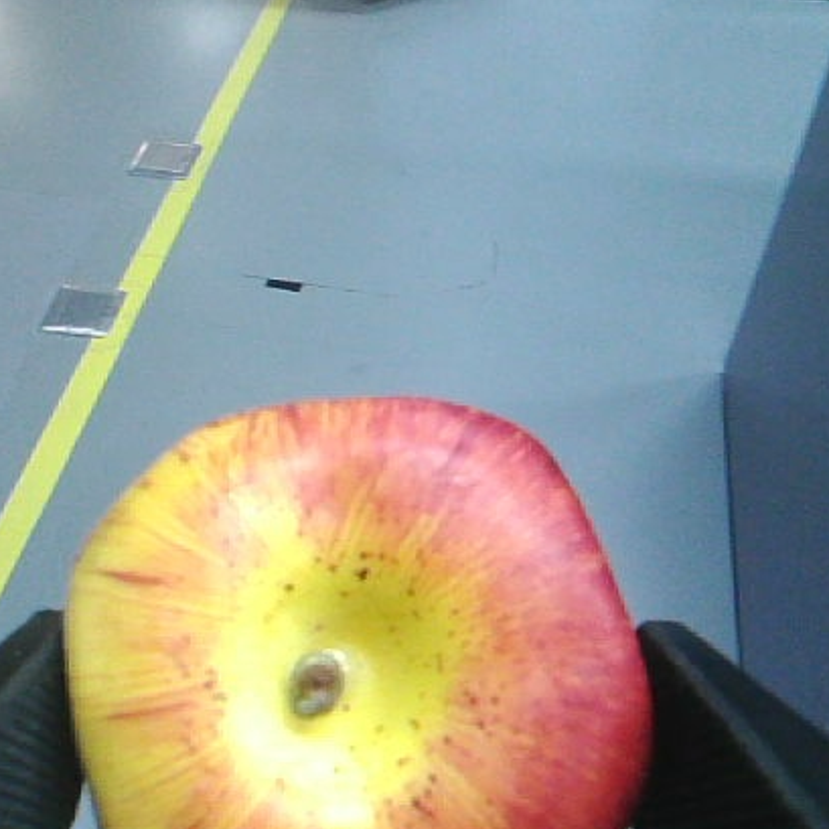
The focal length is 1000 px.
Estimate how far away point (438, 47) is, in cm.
222.3
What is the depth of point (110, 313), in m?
1.680
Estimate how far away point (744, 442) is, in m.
1.361
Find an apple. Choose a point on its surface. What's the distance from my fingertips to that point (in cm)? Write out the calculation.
Where the fingertips would meet: at (364, 690), depth: about 12.0 cm
Apple: at (359, 694), depth: about 10.3 cm
Ahead = object depth - fingertip depth = 10.3 - 12.0 = -1.7 cm
Right of the fingertips: about 0.0 cm
Down from the fingertips: about -0.4 cm
Distance = sqrt(ahead^2 + right^2 + down^2) = sqrt((-1.7)^2 + 0.0^2 + (-0.4)^2) = 1.7 cm
